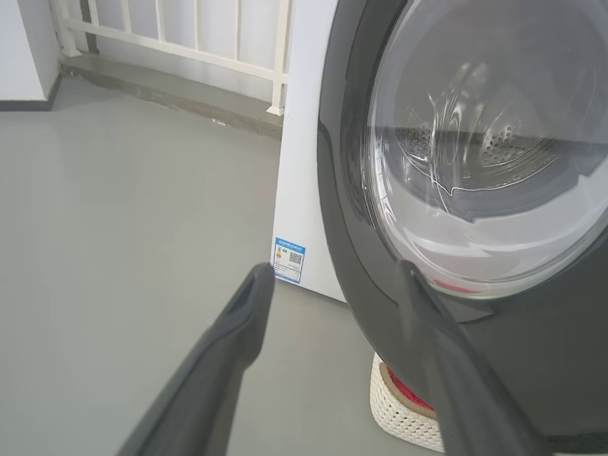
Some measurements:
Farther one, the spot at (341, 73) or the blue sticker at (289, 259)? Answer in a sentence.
The blue sticker at (289, 259) is the more distant one.

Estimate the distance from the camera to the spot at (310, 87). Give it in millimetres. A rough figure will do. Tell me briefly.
468mm from the camera.

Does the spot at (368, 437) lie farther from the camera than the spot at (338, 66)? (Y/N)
Y.

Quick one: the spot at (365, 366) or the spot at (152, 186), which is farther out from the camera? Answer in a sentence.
The spot at (152, 186) lies farther out.

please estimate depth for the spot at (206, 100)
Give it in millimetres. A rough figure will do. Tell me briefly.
Roughly 1344mm.

